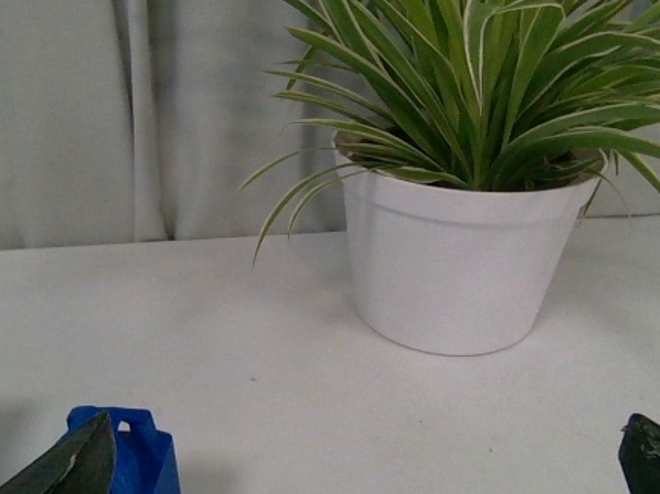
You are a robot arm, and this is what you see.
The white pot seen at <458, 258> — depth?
From the viewpoint of this photo, the white pot seen at <458, 258> is 38.3 centimeters away.
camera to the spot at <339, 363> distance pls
From where the picture was taken, the spot at <339, 363> is about 42.0 centimeters away.
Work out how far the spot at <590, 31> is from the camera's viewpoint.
The spot at <590, 31> lies at roughly 35.4 centimeters from the camera.
